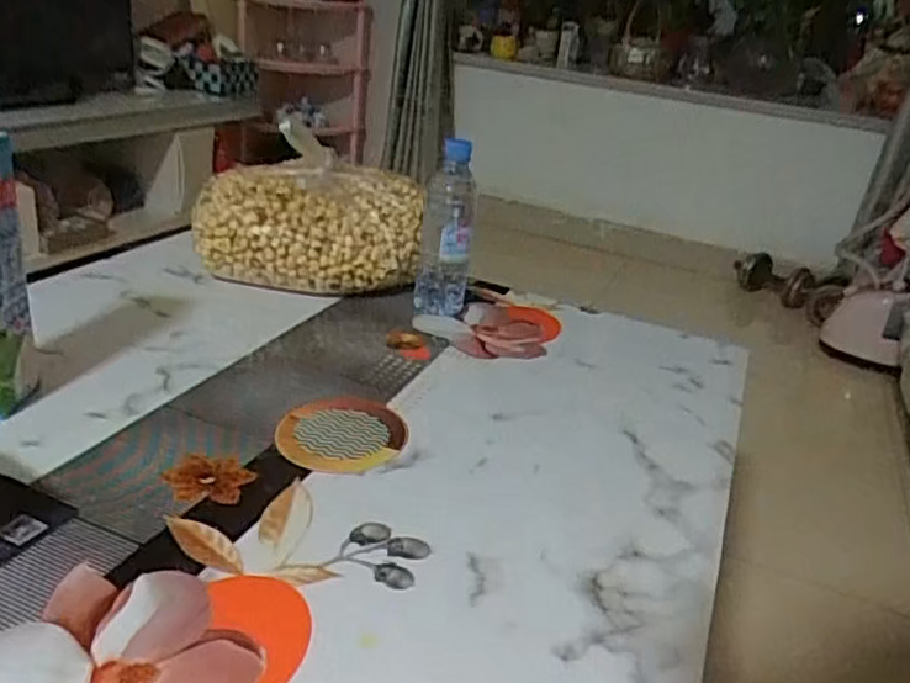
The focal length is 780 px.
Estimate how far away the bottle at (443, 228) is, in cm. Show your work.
Edge pixels: (458, 137), (436, 315)
True span: about 22.3 cm
Span in the image = sqrt((458 - 436)^2 + (315 - 137)^2) = 179 px
Depth = focal length * true span / span in the image = 780 * 22.3 / 179 = 97.2 cm
